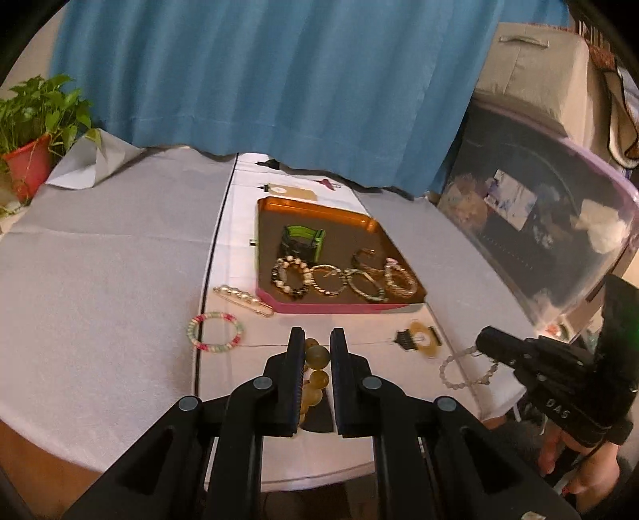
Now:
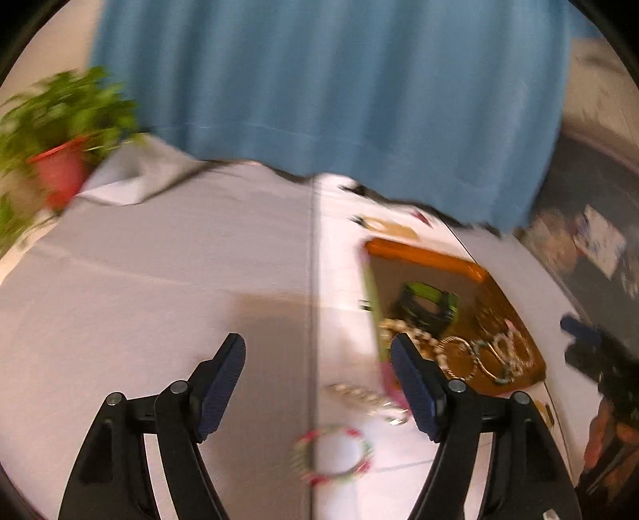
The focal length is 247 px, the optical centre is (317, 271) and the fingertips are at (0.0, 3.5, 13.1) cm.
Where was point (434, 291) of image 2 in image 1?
[309, 231]
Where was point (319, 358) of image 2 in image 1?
[211, 272]
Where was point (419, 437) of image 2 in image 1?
[280, 329]
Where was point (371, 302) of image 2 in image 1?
[256, 240]
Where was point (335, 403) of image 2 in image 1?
[219, 299]
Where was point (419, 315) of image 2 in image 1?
[291, 246]
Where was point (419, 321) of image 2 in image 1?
[292, 250]
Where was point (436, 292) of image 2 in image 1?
[311, 231]
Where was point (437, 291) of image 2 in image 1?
[312, 230]
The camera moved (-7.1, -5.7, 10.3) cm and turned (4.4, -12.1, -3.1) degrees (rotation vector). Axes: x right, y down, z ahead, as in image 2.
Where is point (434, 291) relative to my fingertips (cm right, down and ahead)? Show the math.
Same point in image 1: (309, 231)
Lens distortion: too large to triangulate
Estimated depth ≈ 27.4 cm
Right of the camera ≈ 14.2 cm
Down from the camera ≈ 2.5 cm
Offset = (right, down, depth) − fingertips = (14.2, 2.5, 27.4) − (0.0, 3.5, 13.1) = (14.2, -1.0, 14.3) cm
Would closing now pinch that exact spot? no
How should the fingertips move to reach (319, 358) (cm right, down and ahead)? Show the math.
Same point in image 1: (211, 272)
Lens distortion: small
Corrected for the turn = (211, 272) rotated by (-4.4, 12.1, 3.1) degrees = (268, 286)
Disparity in y = 286 − 358 = -72 px
Pixels from centre = 286 − 271 = 15 px
Depth = (focal length × move down − pixels from centre × move ahead) ÷ disparity = (247 × (-5.7) − 15 × 10.3) ÷ (-72) = (-1407.9 − 154.5) ÷ (-72) = -1562.4 ÷ (-72) = 21.7 cm
Right of the camera ≈ 0.2 cm
Down from the camera ≈ 8.0 cm
Offset = (right, down, depth) − fingertips = (0.2, 8.0, 21.7) − (0.0, 3.5, 13.1) = (0.2, 4.5, 8.6) cm
Would closing now pinch that exact spot? no
